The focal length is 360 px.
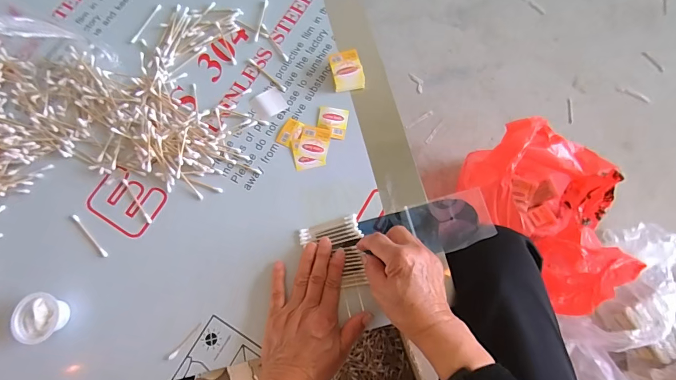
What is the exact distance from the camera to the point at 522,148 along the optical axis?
64.4cm

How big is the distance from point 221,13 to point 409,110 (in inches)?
22.85

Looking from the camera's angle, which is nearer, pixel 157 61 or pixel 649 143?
pixel 157 61

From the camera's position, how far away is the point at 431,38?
1.020m

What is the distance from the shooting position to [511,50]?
40.07 inches

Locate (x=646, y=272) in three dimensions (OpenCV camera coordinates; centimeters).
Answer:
(59.2, 15.8, 68.5)

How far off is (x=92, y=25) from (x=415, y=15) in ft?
2.690

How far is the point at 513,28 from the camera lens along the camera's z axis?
41.12 inches

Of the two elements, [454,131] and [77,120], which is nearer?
[77,120]

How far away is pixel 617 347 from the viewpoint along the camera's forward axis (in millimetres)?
595

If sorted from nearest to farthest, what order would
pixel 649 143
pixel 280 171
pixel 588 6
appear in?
pixel 280 171
pixel 649 143
pixel 588 6

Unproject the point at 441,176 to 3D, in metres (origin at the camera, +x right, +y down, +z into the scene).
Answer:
(0.266, -0.035, 0.922)

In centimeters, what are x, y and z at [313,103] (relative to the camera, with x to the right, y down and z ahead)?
(-3.4, -12.0, 49.3)

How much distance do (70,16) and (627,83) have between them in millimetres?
1272

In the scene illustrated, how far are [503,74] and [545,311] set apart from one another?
0.806m

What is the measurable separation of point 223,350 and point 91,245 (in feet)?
0.701

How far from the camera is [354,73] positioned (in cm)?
48.1

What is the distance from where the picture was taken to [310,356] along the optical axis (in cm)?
37.2

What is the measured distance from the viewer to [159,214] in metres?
0.460

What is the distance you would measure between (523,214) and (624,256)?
8.14 inches

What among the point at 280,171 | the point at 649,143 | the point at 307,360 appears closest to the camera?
the point at 307,360

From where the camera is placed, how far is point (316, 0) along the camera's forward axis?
1.757 feet
